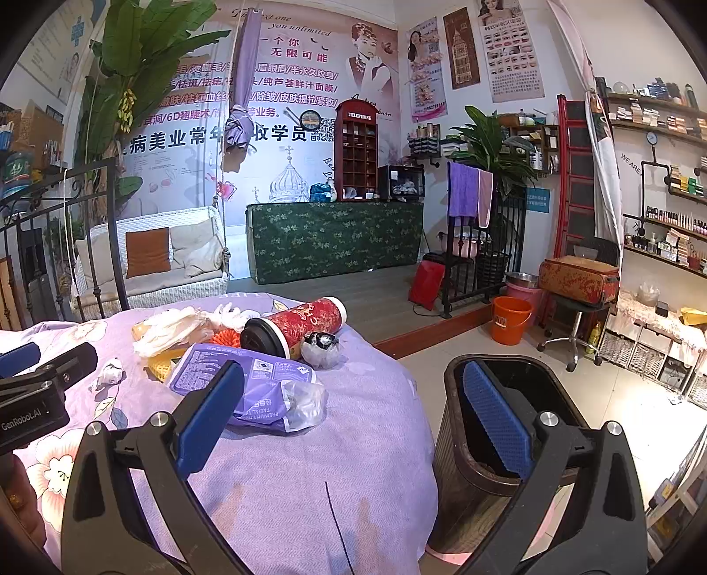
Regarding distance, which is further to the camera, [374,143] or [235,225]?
[374,143]

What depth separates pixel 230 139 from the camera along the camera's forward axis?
6.473 feet

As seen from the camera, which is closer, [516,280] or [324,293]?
[516,280]

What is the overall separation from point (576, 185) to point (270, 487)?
2.274m

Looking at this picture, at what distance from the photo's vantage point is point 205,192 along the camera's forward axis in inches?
90.60

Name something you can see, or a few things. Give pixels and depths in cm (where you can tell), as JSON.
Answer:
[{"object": "clear crumpled bag", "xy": [321, 350]}, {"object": "dark waste bin", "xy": [455, 478], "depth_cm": 26.0}]

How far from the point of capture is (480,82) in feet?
6.488

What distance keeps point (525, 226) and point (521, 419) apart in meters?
2.514

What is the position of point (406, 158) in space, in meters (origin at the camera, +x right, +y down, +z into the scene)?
(0.642, -1.612, 3.113)

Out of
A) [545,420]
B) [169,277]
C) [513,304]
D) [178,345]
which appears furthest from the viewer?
[513,304]

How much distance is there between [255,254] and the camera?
234.1 cm

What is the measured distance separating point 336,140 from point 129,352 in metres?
2.998

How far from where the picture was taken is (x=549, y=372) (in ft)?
1.246

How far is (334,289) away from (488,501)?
6.962ft

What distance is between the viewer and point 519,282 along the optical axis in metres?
1.823

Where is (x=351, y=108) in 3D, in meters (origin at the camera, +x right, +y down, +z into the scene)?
(-0.051, -2.037, 2.643)

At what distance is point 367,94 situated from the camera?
2.800 m

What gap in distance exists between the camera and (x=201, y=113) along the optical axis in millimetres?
2017
